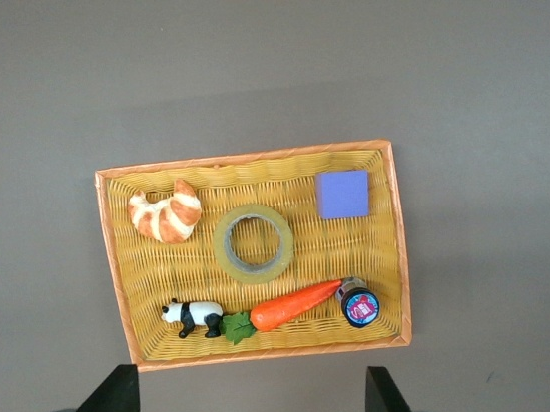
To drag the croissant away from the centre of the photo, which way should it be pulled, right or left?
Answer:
left
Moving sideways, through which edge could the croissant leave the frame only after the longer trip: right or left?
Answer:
right
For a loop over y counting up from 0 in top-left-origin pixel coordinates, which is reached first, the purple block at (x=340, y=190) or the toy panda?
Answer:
the purple block
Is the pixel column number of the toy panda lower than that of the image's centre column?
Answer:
yes
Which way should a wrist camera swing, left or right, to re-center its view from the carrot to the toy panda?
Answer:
left
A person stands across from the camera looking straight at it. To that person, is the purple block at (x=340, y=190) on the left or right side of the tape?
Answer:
left
